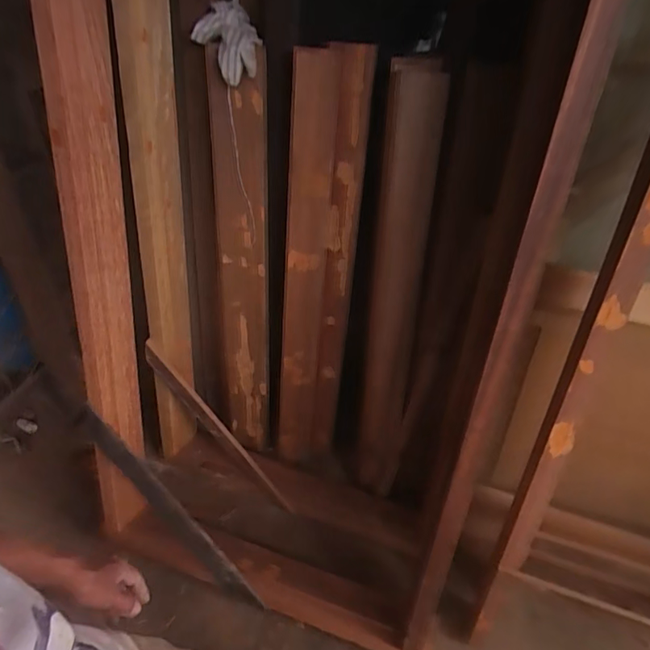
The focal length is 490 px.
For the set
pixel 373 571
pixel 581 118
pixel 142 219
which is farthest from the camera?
pixel 373 571

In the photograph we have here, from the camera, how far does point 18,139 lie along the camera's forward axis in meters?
1.403

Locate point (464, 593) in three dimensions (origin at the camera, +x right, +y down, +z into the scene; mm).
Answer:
(370, 711, 1290)

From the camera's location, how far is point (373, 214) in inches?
50.91

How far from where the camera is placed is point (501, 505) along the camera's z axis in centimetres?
133.9

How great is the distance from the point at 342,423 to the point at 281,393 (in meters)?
0.246

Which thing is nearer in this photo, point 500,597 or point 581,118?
point 581,118

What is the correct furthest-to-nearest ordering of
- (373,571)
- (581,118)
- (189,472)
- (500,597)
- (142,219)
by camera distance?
(189,472), (373,571), (142,219), (500,597), (581,118)

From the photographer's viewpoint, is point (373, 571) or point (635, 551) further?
point (373, 571)

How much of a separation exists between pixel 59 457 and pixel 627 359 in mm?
1725

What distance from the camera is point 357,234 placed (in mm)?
1343

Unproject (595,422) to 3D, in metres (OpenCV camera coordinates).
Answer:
(0.736, 0.267, 1.327)

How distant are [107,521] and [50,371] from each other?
2.042 feet

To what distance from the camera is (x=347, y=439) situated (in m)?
1.576

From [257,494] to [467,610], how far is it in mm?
655

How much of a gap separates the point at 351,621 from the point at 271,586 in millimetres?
223

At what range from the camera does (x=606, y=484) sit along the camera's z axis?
4.417 feet

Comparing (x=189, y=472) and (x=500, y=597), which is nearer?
(x=500, y=597)

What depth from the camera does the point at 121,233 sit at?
1.093 meters

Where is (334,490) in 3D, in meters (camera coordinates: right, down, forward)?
(0.029, 0.521, 1.533)

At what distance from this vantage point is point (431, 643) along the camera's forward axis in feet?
3.783

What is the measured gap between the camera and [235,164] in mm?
1172

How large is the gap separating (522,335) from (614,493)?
0.568m
